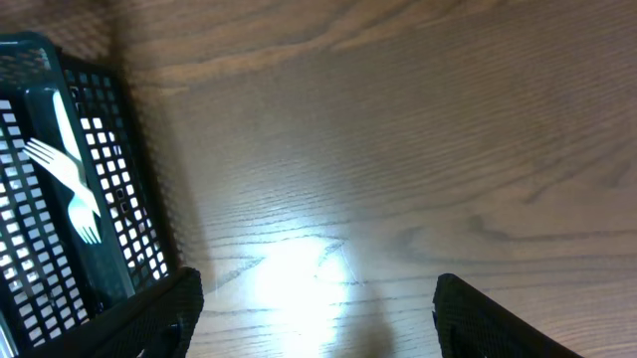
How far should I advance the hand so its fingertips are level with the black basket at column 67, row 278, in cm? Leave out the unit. 18.1
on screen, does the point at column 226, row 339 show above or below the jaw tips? below
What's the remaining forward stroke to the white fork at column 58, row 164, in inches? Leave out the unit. 8.5
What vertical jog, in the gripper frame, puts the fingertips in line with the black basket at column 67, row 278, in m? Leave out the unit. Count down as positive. 0.160
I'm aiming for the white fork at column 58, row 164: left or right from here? left
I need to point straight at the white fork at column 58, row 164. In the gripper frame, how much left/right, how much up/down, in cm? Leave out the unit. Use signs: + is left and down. 25.3, 4.7
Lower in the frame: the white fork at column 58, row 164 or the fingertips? the fingertips
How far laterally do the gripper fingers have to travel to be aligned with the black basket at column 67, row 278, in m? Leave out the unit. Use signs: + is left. 0.256
